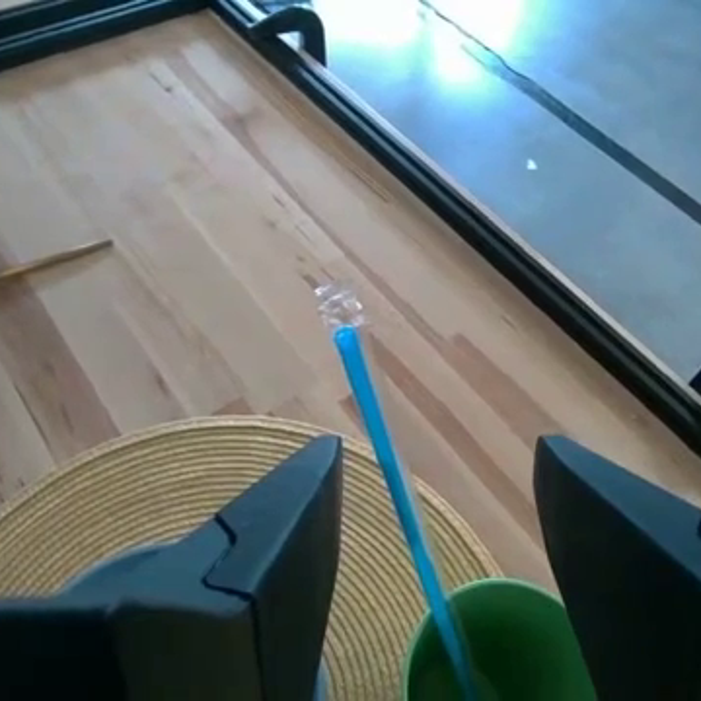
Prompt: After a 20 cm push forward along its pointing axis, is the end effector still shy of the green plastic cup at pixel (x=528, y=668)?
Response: No.

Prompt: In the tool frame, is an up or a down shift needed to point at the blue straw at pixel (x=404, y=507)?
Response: Down.

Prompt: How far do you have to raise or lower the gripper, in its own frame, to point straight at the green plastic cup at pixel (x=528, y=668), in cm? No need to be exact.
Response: 20 cm down.

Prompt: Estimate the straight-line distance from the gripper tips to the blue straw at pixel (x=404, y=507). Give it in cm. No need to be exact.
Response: 11 cm.

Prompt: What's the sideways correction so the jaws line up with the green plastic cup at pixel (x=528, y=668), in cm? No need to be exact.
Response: 6 cm to the right.

